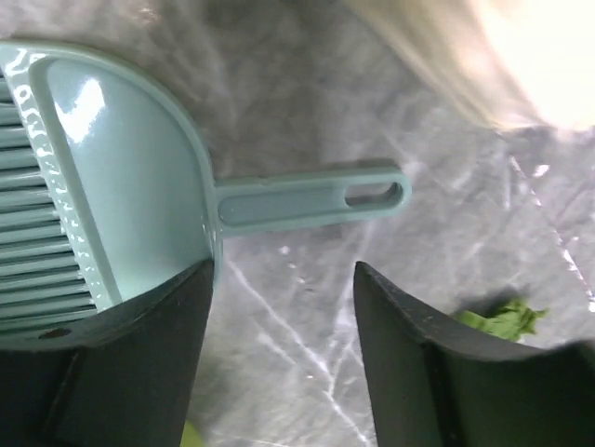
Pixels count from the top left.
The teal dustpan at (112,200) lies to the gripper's left.
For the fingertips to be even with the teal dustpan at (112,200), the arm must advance ten millimetres.
